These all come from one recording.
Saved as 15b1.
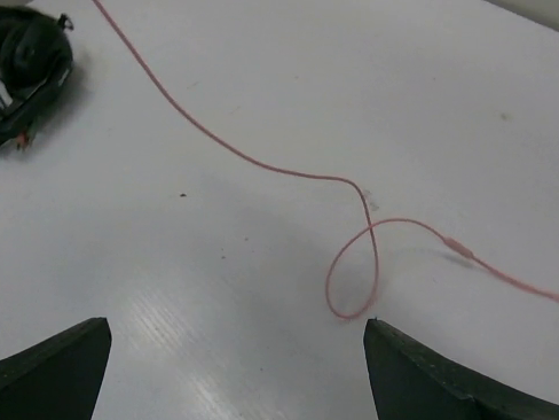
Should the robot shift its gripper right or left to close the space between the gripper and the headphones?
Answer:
Left
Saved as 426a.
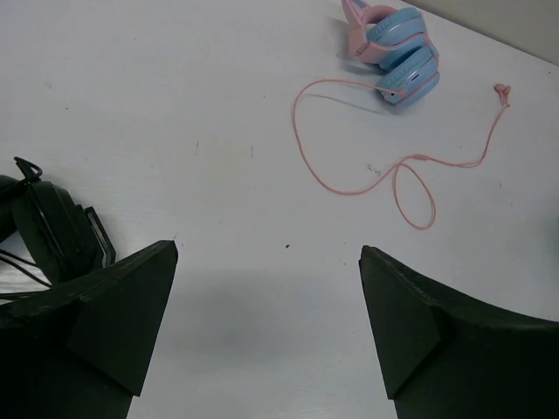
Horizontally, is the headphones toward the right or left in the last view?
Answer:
Right
